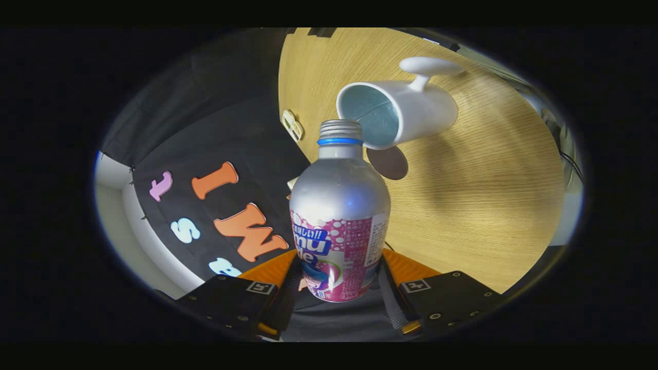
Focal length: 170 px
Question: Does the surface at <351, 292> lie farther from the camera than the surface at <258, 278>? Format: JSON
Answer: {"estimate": true}

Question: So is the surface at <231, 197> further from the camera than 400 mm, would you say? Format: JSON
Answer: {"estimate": true}

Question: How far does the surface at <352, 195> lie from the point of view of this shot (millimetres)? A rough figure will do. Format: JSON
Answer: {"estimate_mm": 88}

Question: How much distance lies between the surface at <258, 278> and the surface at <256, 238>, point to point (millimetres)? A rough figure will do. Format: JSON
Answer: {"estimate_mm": 687}

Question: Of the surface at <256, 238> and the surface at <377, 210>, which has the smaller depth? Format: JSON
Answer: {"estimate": "surface at <377, 210>"}

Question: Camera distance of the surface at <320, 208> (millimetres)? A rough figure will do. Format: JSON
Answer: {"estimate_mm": 89}

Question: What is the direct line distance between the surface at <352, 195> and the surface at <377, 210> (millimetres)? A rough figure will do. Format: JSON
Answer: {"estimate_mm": 19}

